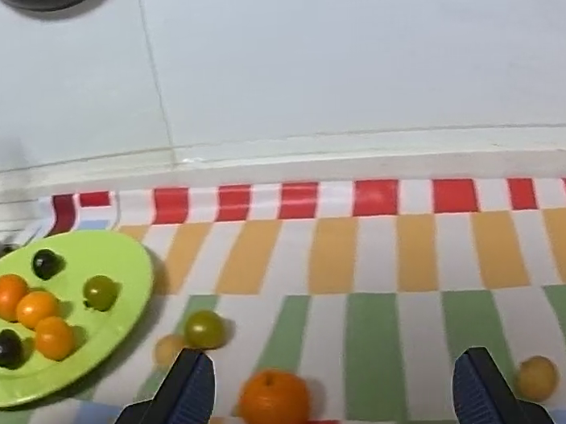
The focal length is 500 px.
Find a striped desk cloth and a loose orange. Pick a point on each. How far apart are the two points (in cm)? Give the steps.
Striped desk cloth: at (488, 314), depth ≈ 33.1 cm
Loose orange: at (276, 401), depth ≈ 24.8 cm
Offset across the image ≈ 14.1 cm
Depth offset = 33.1 - 24.8 = 8.3 cm
Straight-line distance = sqrt(offset across the image^2 + depth offset^2) = sqrt(14.1^2 + 8.3^2) = 16.4 cm
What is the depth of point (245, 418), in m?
0.26
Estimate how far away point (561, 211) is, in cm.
43.0
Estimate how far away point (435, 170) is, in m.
0.47
